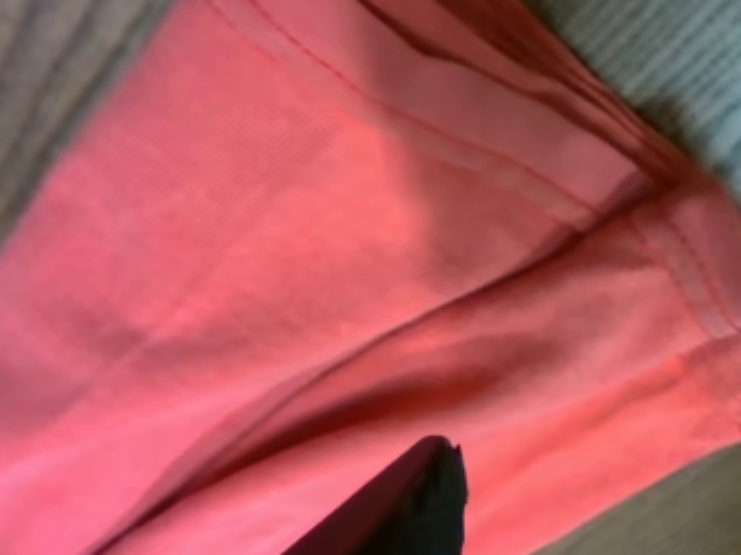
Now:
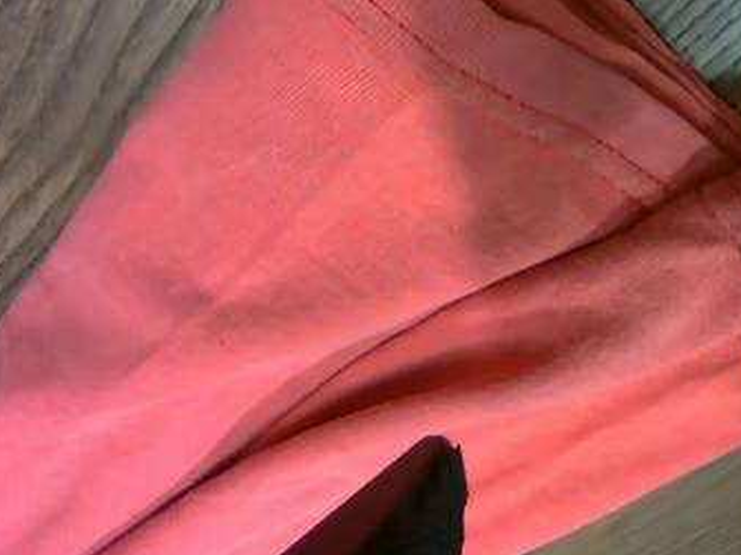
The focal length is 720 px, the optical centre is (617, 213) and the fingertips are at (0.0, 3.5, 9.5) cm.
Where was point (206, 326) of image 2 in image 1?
[137, 365]
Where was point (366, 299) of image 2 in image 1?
[301, 333]
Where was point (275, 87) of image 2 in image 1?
[200, 126]
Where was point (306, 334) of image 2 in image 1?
[241, 371]
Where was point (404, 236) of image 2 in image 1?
[337, 269]
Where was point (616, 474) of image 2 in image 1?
[568, 496]
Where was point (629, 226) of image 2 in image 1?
[561, 251]
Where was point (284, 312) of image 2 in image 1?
[217, 349]
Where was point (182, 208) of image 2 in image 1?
[108, 249]
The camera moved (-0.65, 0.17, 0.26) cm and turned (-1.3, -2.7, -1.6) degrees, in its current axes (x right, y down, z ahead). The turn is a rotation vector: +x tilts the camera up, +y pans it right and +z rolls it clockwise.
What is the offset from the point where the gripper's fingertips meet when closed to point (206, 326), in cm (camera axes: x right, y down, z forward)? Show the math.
In image 1: (137, 365)
Lens distortion: small, but the parallax is too slight for a reliable depth
Depth: about 16.1 cm
Right of the camera = (x - centre x) * depth / focal length = (206 - 617) * 16.1 / 720 = -9.2 cm
Down from the camera = (y - centre y) * depth / focal length = (326 - 213) * 16.1 / 720 = 2.5 cm
From the fingertips = (right, down, depth) - fingertips = (-9.2, 2.5, 16.1) - (0.0, 3.5, 9.5) = (-9.2, -1.0, 6.6) cm
Between the fingers? no
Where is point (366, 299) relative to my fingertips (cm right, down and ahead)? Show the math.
In image 1: (301, 333)
Lens distortion: small
Without the rotation = (301, 333) rotated by (1.3, 2.7, 1.6) degrees = (339, 306)
Shift in x = 339 - 366 = -27 px
Pixels from centre = 339 - 617 = -278 px
Depth = (focal length * move right - pixels from centre * move ahead) / shift = (720 * (-0.65) - (-278) * 0.26) / (-27) = (-468 - (-72.28)) / (-27) = -395.72 / (-27) = 14.7 cm
Right of the camera = (x - centre x) * depth / focal length = (366 - 617) * 14.7 / 720 = -5.1 cm
Down from the camera = (y - centre y) * depth / focal length = (299 - 213) * 14.7 / 720 = 1.8 cm
From the fingertips = (right, down, depth) - fingertips = (-5.1, 1.8, 14.7) - (0.0, 3.5, 9.5) = (-5.1, -1.7, 5.2) cm
Between the fingers? no
